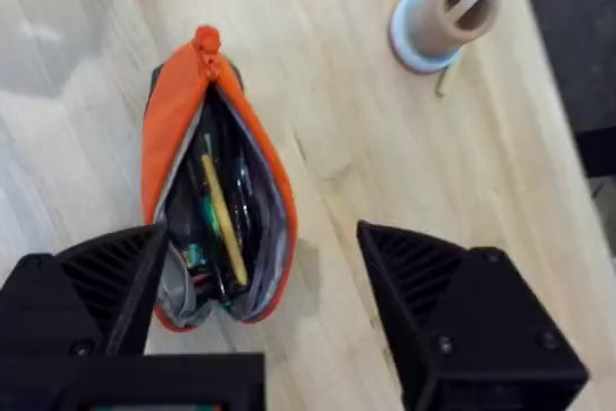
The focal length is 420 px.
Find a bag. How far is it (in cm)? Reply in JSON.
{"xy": [216, 188], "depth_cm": 33.5}
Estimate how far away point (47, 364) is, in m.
0.101
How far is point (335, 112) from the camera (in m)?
0.409
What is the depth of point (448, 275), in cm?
13.7
